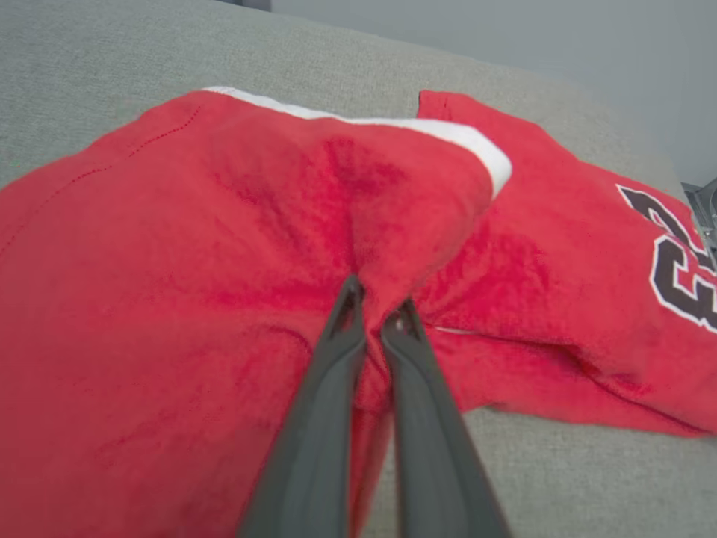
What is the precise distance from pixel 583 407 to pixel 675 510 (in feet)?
0.206

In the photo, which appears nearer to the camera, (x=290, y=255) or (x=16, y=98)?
(x=290, y=255)

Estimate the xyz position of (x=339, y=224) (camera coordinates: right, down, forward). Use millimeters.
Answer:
(-6, -15, 122)

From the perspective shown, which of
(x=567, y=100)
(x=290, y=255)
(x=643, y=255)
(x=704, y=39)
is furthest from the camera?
(x=704, y=39)

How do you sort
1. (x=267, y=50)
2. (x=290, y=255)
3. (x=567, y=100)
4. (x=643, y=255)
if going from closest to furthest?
(x=290, y=255) < (x=643, y=255) < (x=267, y=50) < (x=567, y=100)

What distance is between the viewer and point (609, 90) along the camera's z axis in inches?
22.41

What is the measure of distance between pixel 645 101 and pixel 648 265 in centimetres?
59.0

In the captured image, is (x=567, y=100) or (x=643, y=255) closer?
(x=643, y=255)

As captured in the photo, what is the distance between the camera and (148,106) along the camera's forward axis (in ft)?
0.687

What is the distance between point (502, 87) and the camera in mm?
292

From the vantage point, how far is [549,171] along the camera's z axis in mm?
194

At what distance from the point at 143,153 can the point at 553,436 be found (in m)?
0.208

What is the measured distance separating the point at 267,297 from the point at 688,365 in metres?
0.201

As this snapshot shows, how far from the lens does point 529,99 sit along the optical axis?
0.953ft

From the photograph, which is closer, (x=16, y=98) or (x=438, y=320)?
(x=438, y=320)

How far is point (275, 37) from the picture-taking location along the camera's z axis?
271 millimetres

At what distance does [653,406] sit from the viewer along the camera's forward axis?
0.163 meters

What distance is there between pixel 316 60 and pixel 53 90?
0.160 metres

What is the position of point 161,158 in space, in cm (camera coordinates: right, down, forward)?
(-7.2, -4.1, 13.7)

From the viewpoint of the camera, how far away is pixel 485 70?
30.5 centimetres

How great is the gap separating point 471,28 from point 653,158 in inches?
14.70

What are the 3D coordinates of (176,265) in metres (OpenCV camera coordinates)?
(-0.060, -0.001, 0.124)

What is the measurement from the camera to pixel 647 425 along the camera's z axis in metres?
0.166
